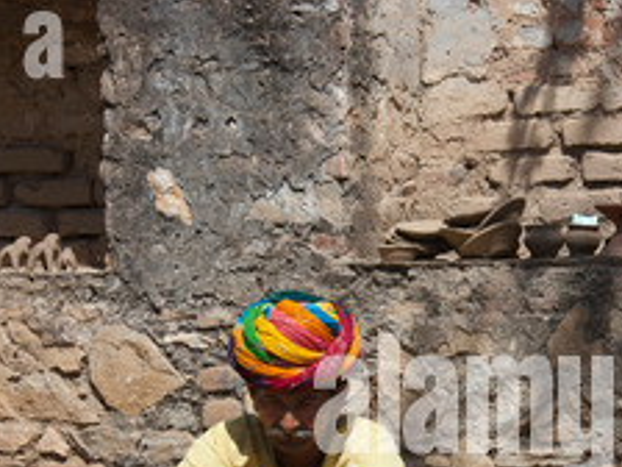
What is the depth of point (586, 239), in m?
5.918
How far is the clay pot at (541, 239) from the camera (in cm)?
591.0
